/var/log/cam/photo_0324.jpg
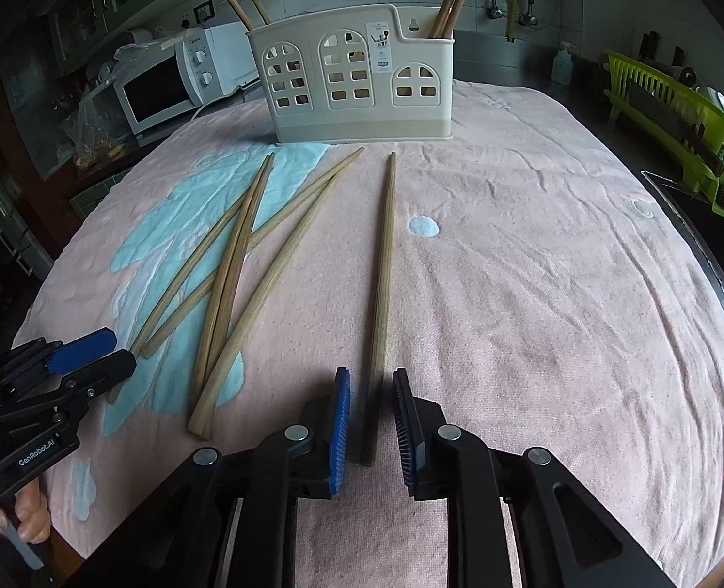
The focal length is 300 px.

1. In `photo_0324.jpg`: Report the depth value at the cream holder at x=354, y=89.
9.1 inches
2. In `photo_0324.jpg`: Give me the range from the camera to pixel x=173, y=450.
4.5 inches
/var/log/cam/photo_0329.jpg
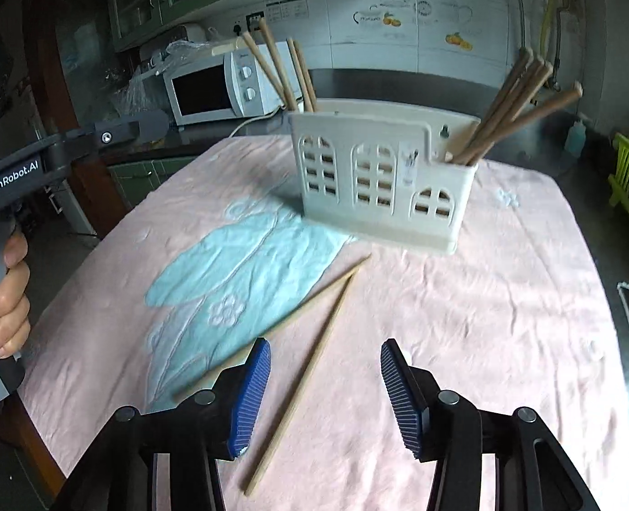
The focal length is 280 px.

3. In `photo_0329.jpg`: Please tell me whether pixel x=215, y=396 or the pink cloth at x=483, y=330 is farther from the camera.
the pink cloth at x=483, y=330
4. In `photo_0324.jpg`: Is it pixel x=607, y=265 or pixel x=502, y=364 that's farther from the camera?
pixel x=607, y=265
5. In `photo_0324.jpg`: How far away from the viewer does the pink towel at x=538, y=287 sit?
5.7 inches
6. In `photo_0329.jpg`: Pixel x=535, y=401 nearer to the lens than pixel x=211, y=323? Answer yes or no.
yes
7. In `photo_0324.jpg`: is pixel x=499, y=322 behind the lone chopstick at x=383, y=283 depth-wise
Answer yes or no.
no
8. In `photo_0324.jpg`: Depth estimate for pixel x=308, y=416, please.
3.5 inches
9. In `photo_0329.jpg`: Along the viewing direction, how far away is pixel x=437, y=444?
2.4 inches
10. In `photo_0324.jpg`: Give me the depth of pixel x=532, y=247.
6.5 inches
